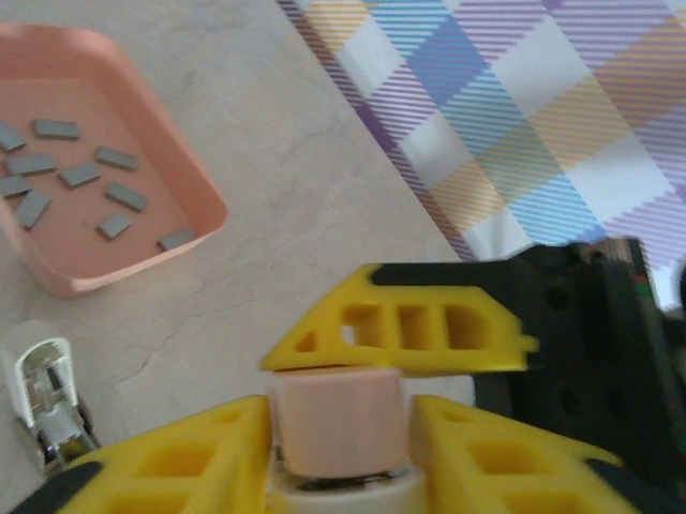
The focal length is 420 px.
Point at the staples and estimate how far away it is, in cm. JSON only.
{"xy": [80, 170], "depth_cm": 29.7}
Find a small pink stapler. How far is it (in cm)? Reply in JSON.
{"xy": [339, 402], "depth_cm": 7.3}
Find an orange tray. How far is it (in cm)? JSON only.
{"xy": [204, 218], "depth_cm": 33.3}
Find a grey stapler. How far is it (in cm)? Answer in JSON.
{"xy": [45, 402], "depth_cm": 20.9}
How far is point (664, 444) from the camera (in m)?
0.089
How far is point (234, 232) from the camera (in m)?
0.371
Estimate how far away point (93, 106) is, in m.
0.332
